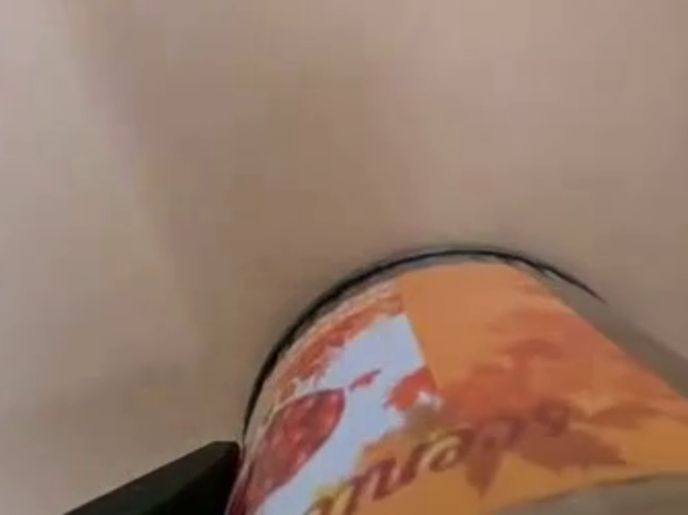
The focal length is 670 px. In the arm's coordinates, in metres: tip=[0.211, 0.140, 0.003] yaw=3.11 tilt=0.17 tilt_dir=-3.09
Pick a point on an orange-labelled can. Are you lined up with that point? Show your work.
Orange-labelled can: at (471, 466)
Where the gripper would land: (460, 413)
Gap right in the image ≈ -0.013 m
Gap up in the image ≈ 0.025 m, ignoring height (the point only appears below the landing spot because of the viewpoint)
Image right, in the arm's axes = (cos(yaw), sin(yaw)) = (cos(3.11), sin(3.11)) = (-1.000, 0.032)
Image up, in the arm's axes = (-sin(yaw), cos(yaw)) = (-0.032, -1.000)
Move = gap right × image right + gap up × image up = -0.013 × (-1.000, 0.032) + 0.025 × (-0.032, -1.000) = (0.012, -0.025) m
New position = tip + move = (0.211, 0.140) + (0.012, -0.025) = (0.223, 0.115) m
Length of the move = √(0.012² + (-0.025)²) = 0.028 m
Lined up (within 0.02 m)? 0.028 ≥ 0.02, so no
